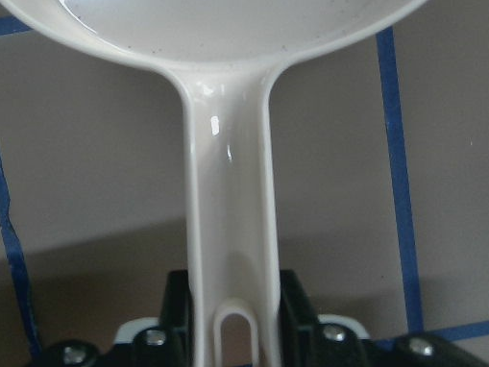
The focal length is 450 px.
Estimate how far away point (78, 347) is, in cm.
10.7
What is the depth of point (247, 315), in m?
0.138
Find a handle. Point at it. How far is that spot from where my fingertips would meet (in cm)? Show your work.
Where the fingertips would meet: at (230, 298), depth ≈ 16.0 cm
Handle: at (232, 262), depth ≈ 14.4 cm
Ahead = object depth - fingertip depth = 14.4 - 16.0 = -1.6 cm
Right of the fingertips ≈ 0.0 cm
Down from the fingertips ≈ -1.7 cm
Straight-line distance = sqrt(ahead^2 + right^2 + down^2) = sqrt((-1.6)^2 + 0.0^2 + (-1.7)^2) = 2.3 cm
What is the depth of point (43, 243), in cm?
27.4
